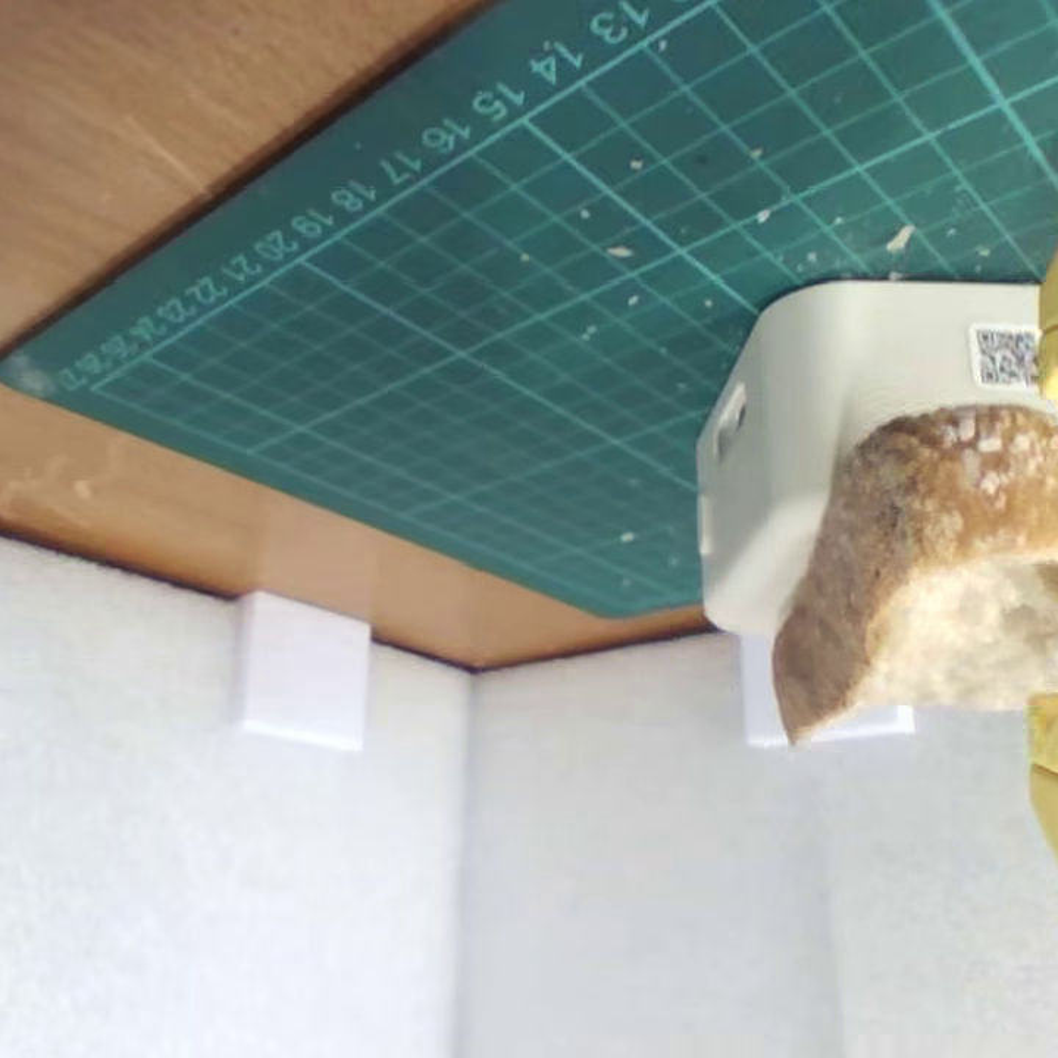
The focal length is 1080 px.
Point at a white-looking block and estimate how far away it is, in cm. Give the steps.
Location: (301, 659)
Edges: (296, 741), (305, 605)
Size in the image = √((305 − 296)² + (741 − 605)²) = 136 px
Physical size ≈ 6.3 cm
Distance from the camera = focal length × physical size / size in the image = 1080 × 6.3 / 136 = 50.0 cm
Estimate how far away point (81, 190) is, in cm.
24.1
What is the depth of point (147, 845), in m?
0.45
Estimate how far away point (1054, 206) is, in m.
0.23
